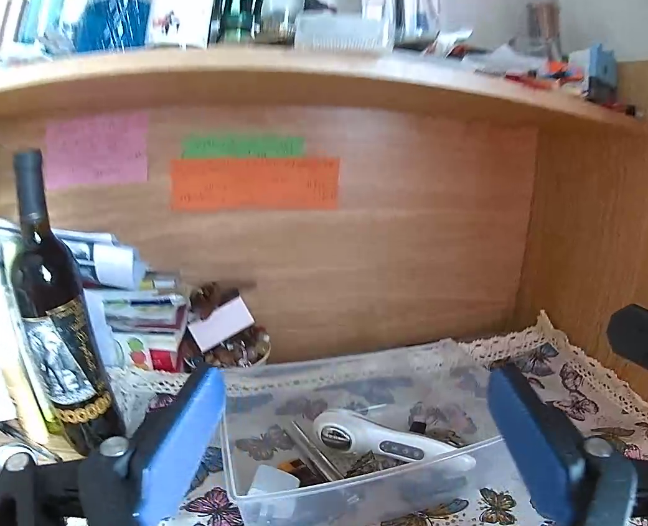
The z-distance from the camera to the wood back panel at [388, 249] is 52 centimeters.
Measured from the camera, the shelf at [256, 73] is 24 centimeters away.
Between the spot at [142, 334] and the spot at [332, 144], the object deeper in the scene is the spot at [332, 144].
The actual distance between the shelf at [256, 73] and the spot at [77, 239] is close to 22 centimeters.
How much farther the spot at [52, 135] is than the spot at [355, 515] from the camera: 13 centimeters.
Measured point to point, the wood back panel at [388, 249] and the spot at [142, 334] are 33 centimeters apart.
